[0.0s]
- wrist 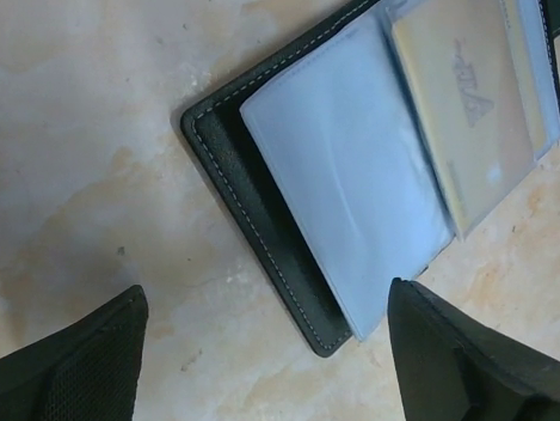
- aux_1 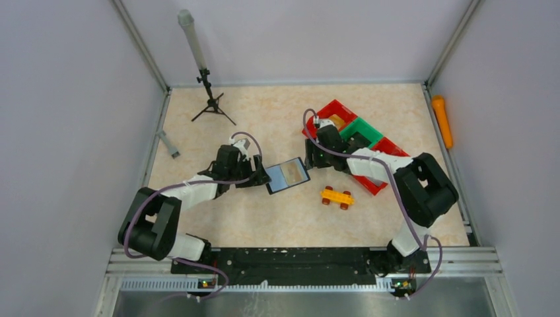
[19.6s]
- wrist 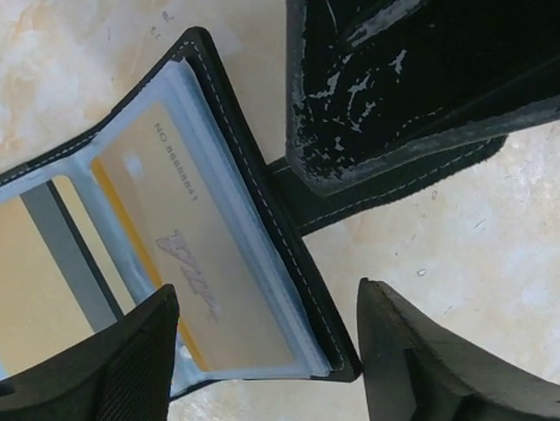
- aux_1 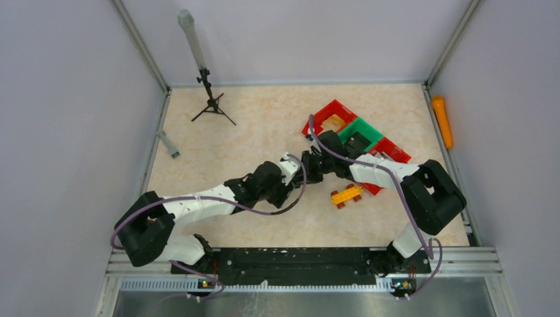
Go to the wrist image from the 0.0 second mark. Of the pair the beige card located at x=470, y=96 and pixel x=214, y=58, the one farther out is the beige card located at x=470, y=96.
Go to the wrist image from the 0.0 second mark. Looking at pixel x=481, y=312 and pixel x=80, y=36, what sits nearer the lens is pixel x=80, y=36.
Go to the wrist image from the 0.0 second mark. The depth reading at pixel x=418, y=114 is 18.0 cm.
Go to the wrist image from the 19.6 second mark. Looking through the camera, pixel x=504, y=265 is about 19.0 cm away.
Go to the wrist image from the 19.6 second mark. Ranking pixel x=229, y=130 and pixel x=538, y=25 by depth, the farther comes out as pixel x=229, y=130.
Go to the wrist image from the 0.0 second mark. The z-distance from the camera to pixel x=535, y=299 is 26.2 cm.
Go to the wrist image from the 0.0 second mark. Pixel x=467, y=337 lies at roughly 10.3 cm from the camera.
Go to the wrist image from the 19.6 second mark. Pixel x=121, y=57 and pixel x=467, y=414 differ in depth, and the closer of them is pixel x=467, y=414.
